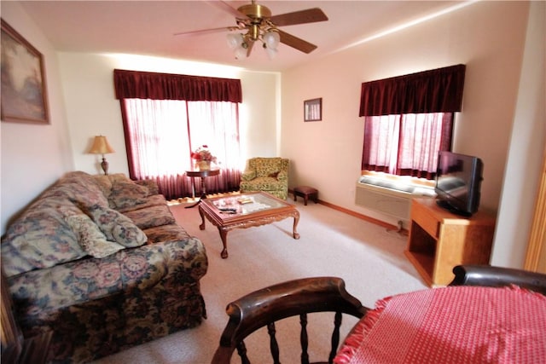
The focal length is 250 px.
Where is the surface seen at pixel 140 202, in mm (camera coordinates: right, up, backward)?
(-1683, -260, -3182)

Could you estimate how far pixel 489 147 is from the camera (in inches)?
94.0

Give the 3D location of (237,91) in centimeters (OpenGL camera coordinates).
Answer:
(-69, 177, -490)

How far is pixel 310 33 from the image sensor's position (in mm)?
3041

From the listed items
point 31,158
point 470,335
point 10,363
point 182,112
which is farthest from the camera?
point 182,112

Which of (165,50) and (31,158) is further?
(165,50)

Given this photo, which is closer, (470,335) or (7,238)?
(470,335)

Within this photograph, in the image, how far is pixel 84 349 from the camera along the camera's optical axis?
4.71ft

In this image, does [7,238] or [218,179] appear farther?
[218,179]

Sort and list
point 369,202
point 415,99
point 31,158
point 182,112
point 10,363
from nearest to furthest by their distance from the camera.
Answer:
point 10,363, point 31,158, point 415,99, point 369,202, point 182,112

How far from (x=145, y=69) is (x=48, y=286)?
153 inches

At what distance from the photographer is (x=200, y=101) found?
4.63 meters

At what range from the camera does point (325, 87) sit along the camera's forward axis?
4.22 m

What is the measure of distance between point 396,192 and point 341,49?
2.30m

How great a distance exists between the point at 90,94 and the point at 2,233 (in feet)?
10.3

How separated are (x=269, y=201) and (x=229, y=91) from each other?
2669 mm

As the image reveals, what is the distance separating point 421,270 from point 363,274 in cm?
55

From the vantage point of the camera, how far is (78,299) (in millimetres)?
1346

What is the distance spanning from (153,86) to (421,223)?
4.36 meters

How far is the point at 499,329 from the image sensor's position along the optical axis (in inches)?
26.0

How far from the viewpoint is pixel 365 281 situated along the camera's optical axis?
224 cm

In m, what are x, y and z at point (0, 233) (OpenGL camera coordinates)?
(-1.66, -0.31, -1.53)

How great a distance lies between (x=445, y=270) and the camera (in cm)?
213
